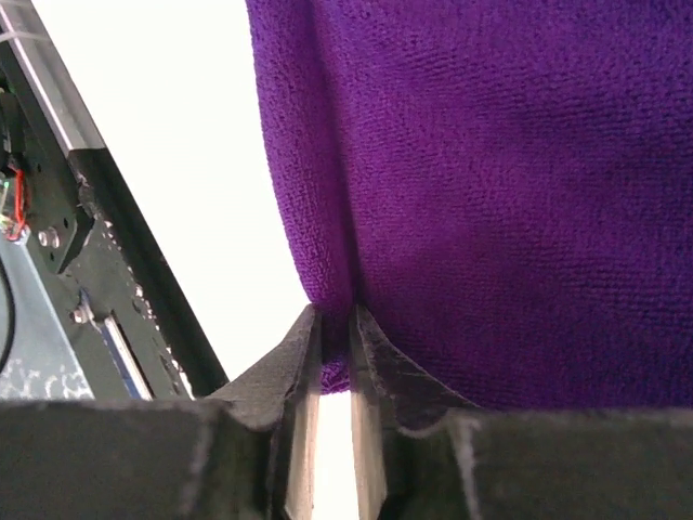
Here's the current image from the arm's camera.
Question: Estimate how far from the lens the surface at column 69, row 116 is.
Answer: 27.2 centimeters

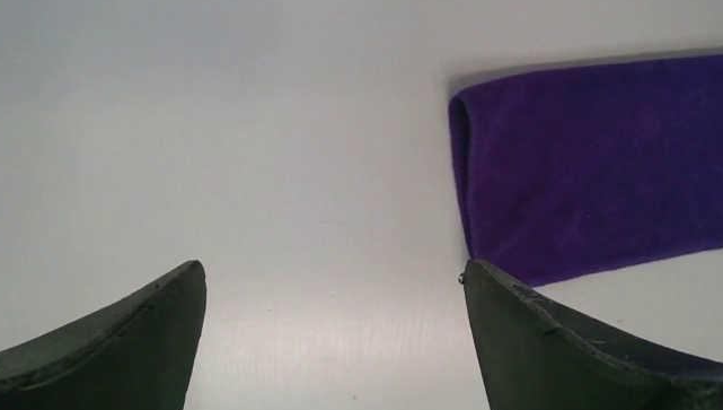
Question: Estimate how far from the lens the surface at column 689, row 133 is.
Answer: 36.8 centimeters

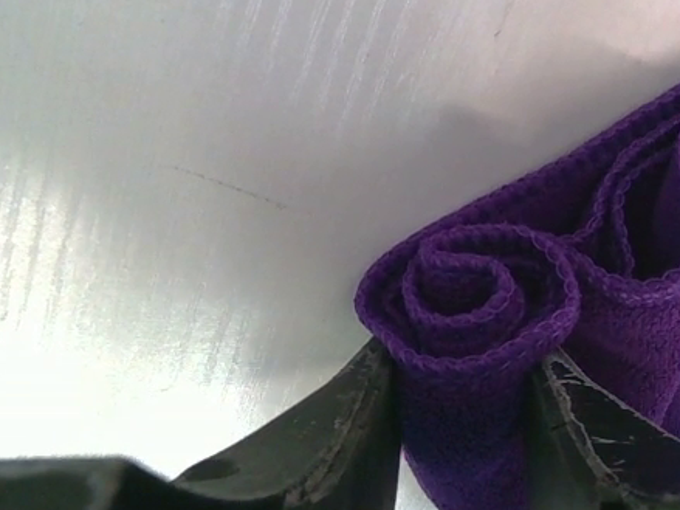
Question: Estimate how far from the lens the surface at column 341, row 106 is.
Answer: 11.5 centimeters

